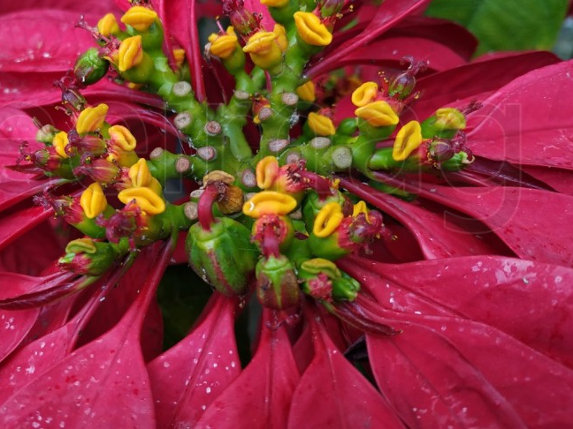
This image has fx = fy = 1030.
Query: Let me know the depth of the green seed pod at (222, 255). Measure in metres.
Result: about 0.202 m
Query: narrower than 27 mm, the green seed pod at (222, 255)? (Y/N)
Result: Y
